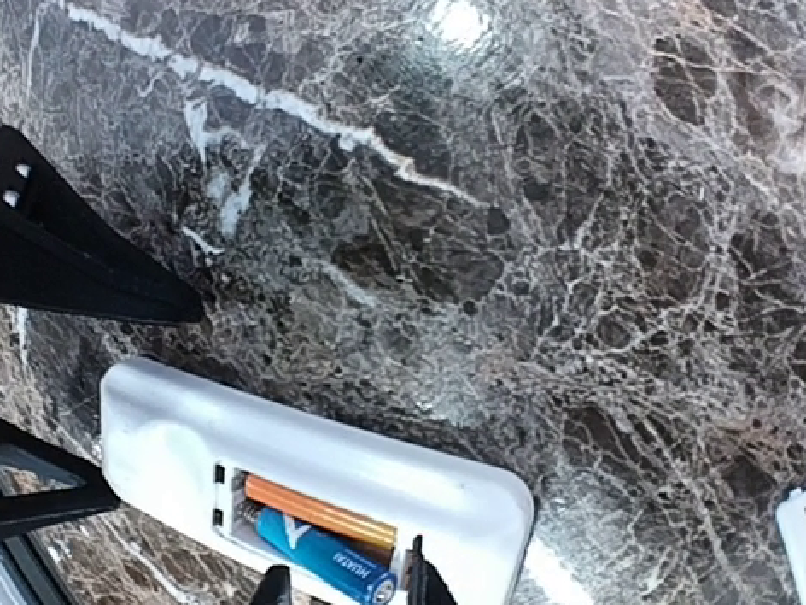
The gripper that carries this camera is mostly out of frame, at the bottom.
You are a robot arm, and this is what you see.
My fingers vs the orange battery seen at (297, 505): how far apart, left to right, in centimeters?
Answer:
1.3 cm left
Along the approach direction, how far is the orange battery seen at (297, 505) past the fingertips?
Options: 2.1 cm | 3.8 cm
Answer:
3.8 cm
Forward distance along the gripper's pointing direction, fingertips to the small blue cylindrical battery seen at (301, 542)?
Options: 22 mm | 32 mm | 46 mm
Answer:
32 mm
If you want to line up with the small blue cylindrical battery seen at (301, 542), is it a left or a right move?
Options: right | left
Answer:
left
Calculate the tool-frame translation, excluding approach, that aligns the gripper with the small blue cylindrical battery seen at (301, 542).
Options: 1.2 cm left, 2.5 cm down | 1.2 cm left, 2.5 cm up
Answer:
1.2 cm left, 2.5 cm down
